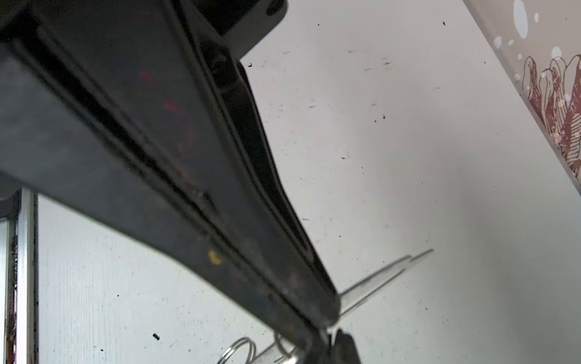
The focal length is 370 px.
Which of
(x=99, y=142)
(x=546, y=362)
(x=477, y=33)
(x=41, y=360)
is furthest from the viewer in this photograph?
(x=477, y=33)

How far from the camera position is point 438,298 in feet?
1.503

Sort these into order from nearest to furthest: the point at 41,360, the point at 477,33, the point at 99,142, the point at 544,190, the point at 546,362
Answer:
the point at 99,142
the point at 41,360
the point at 546,362
the point at 544,190
the point at 477,33

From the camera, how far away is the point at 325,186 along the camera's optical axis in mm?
497

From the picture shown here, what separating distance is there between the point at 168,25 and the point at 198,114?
15 mm

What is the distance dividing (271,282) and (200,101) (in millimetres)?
36

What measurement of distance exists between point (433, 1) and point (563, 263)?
1.526 ft

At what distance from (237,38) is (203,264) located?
2.78 inches

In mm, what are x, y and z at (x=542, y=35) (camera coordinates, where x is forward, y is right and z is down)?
(564, 425, -230)

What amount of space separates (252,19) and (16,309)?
43.4cm

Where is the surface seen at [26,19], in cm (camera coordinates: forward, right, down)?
(6.7, -4.5, -2.6)

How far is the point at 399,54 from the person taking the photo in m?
0.593

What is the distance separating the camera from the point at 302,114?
532 mm

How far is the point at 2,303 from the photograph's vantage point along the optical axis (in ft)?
1.380

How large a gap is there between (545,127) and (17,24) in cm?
72.6

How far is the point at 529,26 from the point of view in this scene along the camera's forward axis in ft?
1.909

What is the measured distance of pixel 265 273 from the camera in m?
0.079

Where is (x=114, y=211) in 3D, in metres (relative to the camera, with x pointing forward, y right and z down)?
(0.073, -0.032, 0.004)

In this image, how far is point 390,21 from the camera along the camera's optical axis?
61.9cm

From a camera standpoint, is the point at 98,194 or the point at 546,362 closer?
the point at 98,194

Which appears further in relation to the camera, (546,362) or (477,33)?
(477,33)

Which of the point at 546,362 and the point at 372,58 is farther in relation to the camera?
the point at 372,58

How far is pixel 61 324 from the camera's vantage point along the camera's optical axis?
419 millimetres
